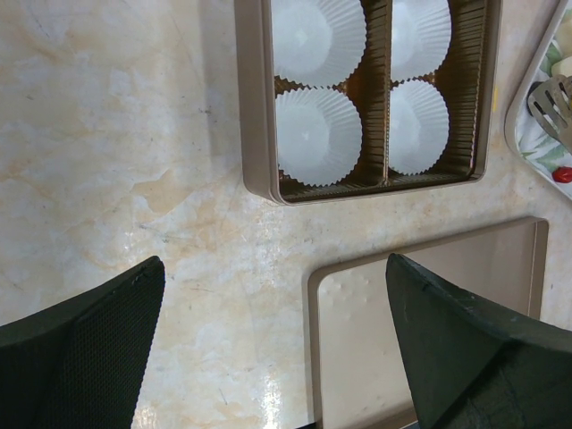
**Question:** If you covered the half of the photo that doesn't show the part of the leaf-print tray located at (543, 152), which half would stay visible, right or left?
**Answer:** Right

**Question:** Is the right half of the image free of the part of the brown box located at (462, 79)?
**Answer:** No

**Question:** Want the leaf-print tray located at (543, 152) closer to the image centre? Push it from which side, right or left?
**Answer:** Right

